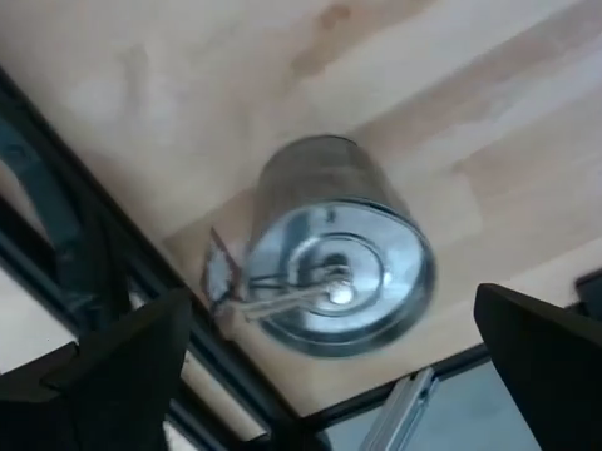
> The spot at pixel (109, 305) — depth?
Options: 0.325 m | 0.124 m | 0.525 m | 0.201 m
0.201 m
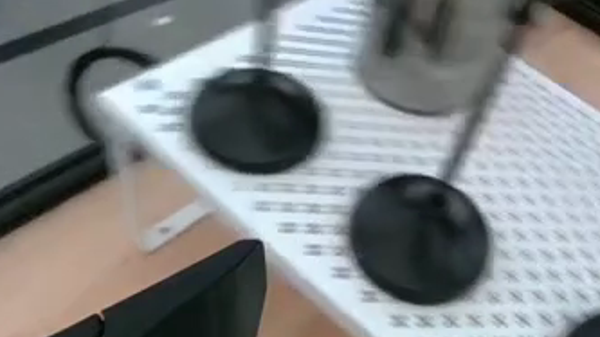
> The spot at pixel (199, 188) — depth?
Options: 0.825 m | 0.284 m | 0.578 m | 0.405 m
0.284 m
